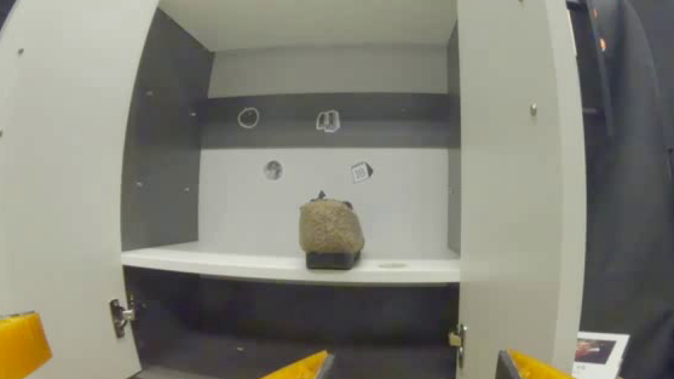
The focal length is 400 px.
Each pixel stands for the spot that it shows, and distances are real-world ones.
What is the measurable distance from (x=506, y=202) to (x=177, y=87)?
2.050 feet

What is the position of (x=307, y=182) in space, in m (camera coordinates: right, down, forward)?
(-0.056, -0.016, 0.739)

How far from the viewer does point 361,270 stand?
1.350 ft

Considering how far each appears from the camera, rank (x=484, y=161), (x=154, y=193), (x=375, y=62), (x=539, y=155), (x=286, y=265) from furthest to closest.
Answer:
(x=375, y=62) > (x=154, y=193) > (x=286, y=265) > (x=484, y=161) > (x=539, y=155)

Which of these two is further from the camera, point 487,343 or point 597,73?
point 597,73

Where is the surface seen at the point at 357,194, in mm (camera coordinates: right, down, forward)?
(38, 10, 719)

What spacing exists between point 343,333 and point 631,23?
4.300ft

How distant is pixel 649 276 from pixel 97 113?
1.276 meters

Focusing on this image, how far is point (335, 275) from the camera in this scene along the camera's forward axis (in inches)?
16.24

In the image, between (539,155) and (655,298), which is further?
(655,298)

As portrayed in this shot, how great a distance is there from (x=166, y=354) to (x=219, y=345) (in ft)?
0.314

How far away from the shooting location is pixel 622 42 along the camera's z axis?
0.873 metres

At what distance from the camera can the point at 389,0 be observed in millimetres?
540

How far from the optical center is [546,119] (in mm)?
181

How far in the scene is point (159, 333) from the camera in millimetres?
544

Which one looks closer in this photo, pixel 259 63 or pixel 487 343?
pixel 487 343

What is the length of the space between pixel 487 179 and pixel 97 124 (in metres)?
0.479

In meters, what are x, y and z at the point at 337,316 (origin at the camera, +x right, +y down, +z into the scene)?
(-0.007, 0.255, 0.659)

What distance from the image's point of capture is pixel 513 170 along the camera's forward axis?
0.768 feet

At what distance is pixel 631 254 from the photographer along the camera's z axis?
80.8cm

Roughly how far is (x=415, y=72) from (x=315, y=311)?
54.4 cm

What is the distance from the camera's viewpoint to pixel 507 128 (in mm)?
250

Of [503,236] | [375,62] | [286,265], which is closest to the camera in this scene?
[503,236]
